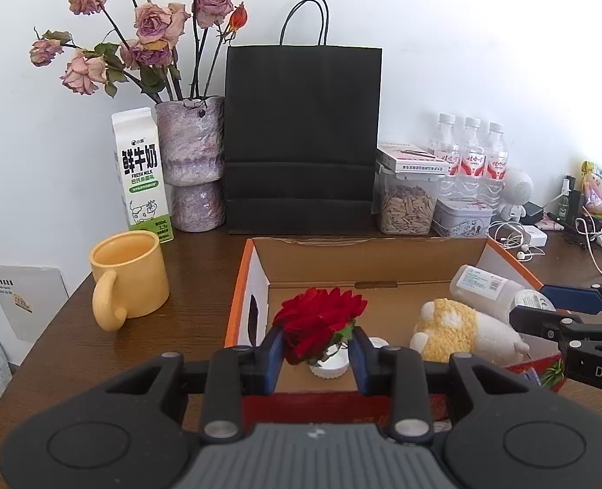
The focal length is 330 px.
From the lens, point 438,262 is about 42.3 cm away.
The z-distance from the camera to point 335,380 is 28.7 cm.
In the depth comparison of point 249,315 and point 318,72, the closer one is point 249,315.
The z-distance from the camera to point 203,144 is 51.5 cm.
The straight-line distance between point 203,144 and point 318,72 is 22.4 cm.
